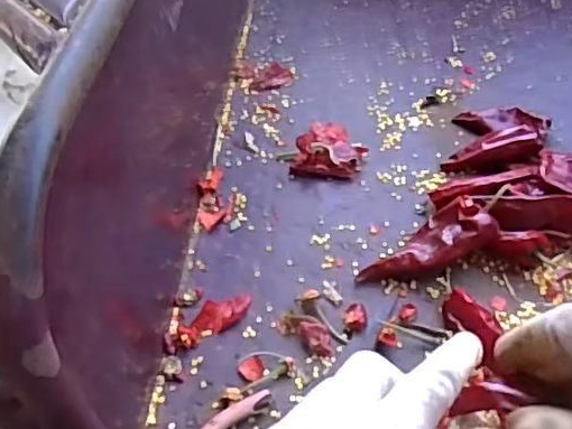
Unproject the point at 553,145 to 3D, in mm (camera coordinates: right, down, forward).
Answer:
(227, -59, 528)

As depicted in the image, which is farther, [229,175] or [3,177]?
[229,175]

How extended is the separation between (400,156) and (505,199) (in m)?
0.105

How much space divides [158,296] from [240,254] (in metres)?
0.066

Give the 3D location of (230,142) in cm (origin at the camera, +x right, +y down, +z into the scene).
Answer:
(-4.8, -6.3, 56.0)

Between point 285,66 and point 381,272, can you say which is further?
point 285,66

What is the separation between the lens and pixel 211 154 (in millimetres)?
552

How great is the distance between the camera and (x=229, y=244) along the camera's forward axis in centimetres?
48.8

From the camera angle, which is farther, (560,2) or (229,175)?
(560,2)

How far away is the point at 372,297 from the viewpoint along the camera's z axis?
1.452 feet

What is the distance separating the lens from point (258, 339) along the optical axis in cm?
43.1

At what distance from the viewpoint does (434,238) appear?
1.473 feet

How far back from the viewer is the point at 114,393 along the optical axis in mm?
401

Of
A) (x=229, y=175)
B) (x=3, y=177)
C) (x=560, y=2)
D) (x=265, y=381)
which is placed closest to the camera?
(x=3, y=177)

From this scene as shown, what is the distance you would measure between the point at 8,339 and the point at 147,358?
197mm

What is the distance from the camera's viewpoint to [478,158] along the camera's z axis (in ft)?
1.649

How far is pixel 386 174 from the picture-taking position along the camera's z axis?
521 millimetres

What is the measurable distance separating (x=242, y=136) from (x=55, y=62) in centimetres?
30.3

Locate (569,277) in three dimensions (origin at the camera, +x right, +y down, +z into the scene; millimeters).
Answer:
(197, 44, 437)

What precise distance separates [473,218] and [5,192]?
12.03 inches

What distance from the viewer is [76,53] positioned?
0.271m

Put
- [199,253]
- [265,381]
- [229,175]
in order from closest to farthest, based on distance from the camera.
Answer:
1. [265,381]
2. [199,253]
3. [229,175]

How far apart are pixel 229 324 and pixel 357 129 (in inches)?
8.58
